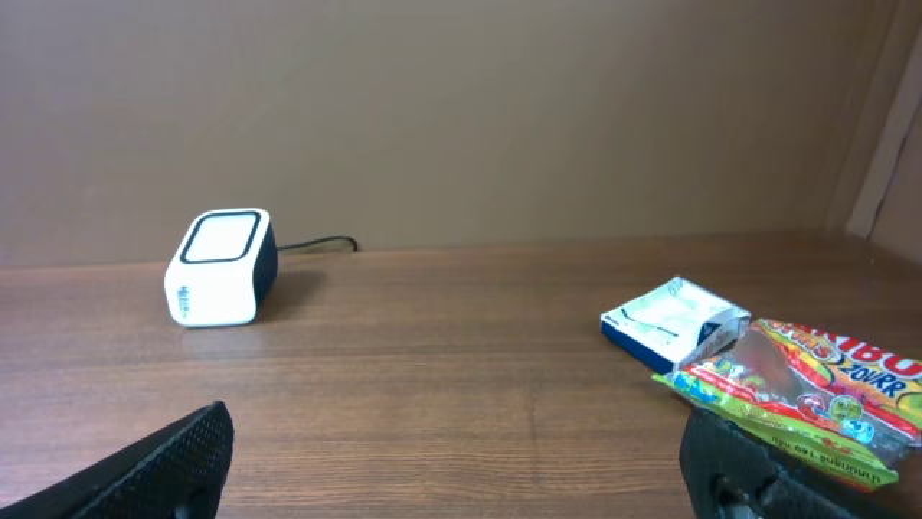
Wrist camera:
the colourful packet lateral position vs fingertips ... right 26.1 centimeters
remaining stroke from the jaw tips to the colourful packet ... 20.4 centimeters
